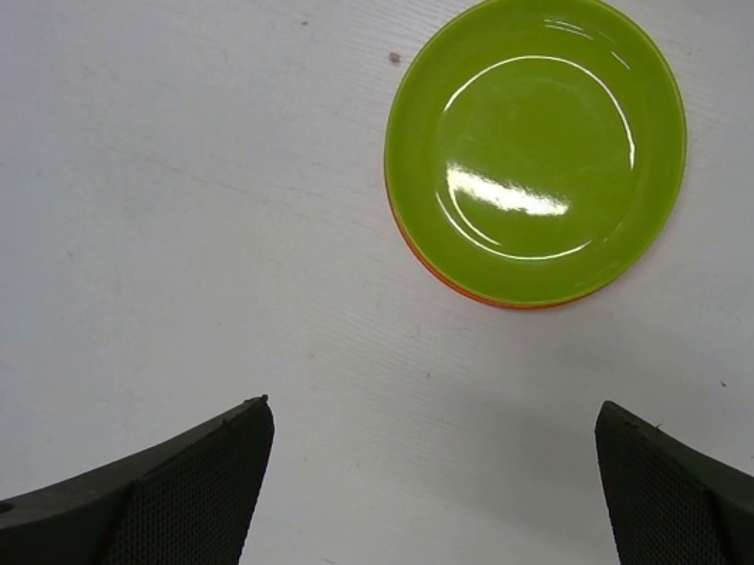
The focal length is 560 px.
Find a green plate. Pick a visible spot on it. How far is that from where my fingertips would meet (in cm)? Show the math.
Where the fingertips would meet: pixel (431, 412), depth ≈ 14.9 cm
Green plate: pixel (535, 138), depth ≈ 29.2 cm
Forward = object depth - fingertip depth = 29.2 - 14.9 = 14.3 cm
Right of the fingertips ≈ 4.8 cm
Down from the fingertips ≈ -12.8 cm
Distance = sqrt(forward^2 + right^2 + down^2) = sqrt(14.3^2 + 4.8^2 + (-12.8)^2) = 19.8 cm
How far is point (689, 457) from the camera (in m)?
0.103
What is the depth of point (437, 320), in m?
0.333
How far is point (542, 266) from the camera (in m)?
0.306
